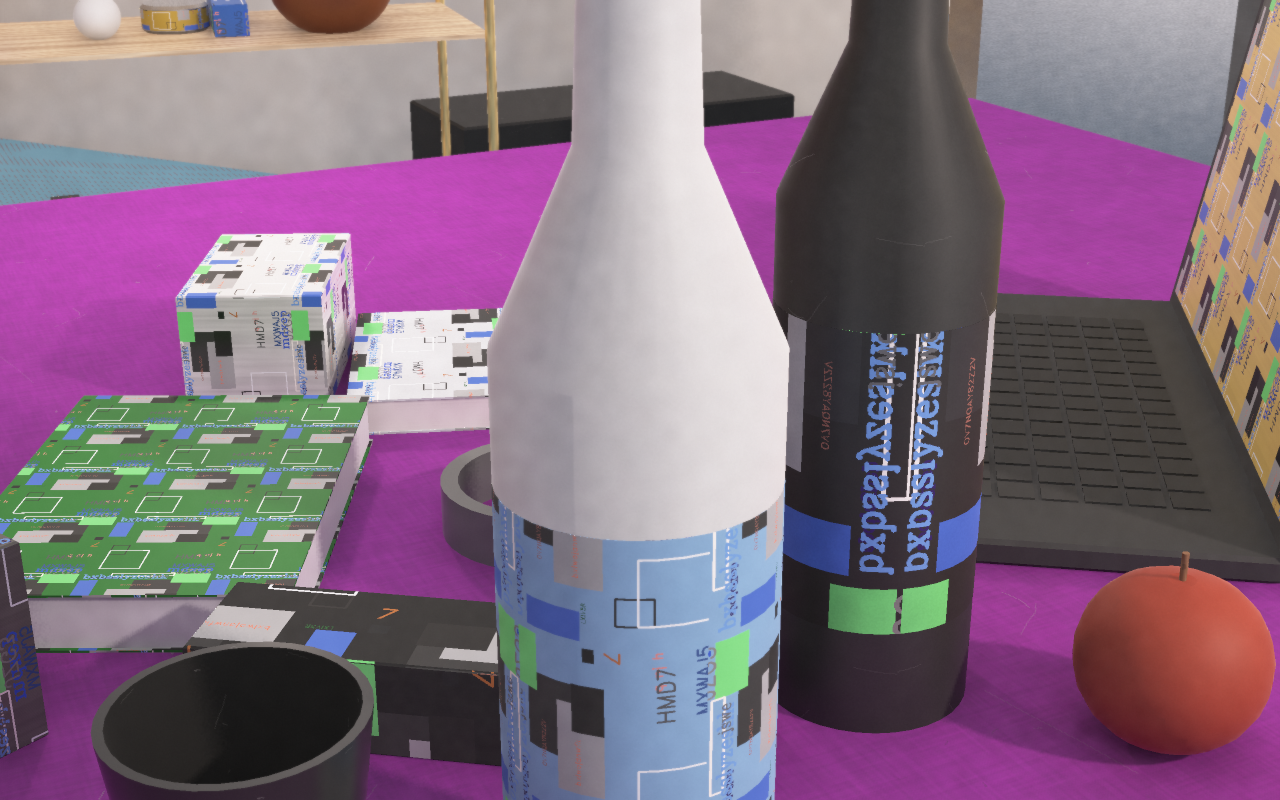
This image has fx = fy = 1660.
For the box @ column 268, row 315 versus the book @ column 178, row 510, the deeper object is the box.
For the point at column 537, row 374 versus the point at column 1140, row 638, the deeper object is the point at column 1140, row 638.
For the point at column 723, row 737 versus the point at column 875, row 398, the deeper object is the point at column 875, row 398.
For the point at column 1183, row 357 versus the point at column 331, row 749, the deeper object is the point at column 1183, row 357.
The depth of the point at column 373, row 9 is 2104 millimeters.
